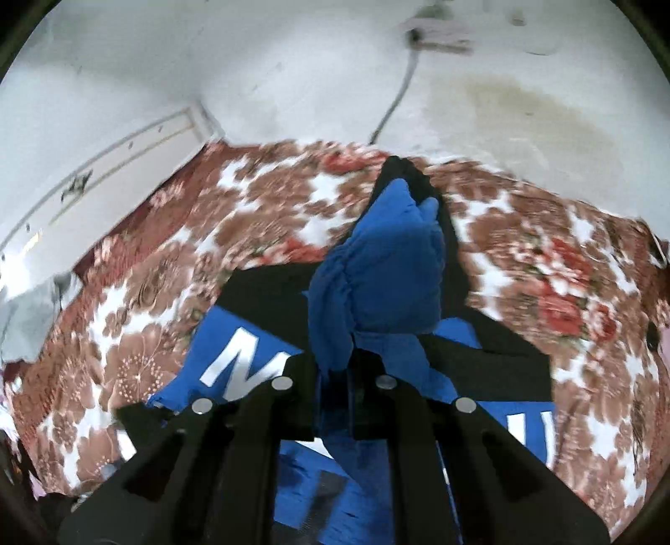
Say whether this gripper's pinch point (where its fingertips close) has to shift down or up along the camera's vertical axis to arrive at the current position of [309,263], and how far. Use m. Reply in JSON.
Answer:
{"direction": "up", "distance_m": 0.050}

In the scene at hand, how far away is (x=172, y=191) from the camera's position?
2.345ft

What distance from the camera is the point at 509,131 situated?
0.499 m

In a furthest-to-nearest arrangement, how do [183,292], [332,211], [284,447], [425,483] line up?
1. [332,211]
2. [183,292]
3. [284,447]
4. [425,483]

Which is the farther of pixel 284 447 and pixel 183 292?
pixel 183 292

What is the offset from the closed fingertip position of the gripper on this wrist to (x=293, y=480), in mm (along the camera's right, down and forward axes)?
(-49, 202, 90)

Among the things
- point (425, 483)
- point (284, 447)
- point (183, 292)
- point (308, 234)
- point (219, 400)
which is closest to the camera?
point (425, 483)

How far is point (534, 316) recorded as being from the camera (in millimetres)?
361

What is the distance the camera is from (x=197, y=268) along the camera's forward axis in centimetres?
47.1

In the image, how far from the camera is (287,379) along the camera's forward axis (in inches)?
3.22

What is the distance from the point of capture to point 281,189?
25.85 inches

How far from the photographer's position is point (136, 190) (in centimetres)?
70.5

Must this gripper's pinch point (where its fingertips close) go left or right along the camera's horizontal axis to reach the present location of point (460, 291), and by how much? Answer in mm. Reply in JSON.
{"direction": "right", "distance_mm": 197}

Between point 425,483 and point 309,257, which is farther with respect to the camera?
point 309,257

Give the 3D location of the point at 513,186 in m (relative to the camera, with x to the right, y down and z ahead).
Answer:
(0.476, -0.226, 0.538)

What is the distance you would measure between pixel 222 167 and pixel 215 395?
73.7cm

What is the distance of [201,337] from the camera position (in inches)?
13.59

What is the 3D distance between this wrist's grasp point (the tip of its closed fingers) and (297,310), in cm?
25.6

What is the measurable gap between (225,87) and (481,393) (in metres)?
1.189

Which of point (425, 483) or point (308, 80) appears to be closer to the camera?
point (425, 483)

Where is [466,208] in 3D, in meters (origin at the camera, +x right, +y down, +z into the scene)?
(0.318, -0.150, 0.552)

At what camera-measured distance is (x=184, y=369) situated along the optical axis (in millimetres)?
308

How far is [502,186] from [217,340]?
2.381 feet

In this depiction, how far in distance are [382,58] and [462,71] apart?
220 millimetres

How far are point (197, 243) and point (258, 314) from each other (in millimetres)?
288

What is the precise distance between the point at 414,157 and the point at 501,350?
1.886 ft

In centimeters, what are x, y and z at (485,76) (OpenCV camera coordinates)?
(38.6, -50.0, 42.9)
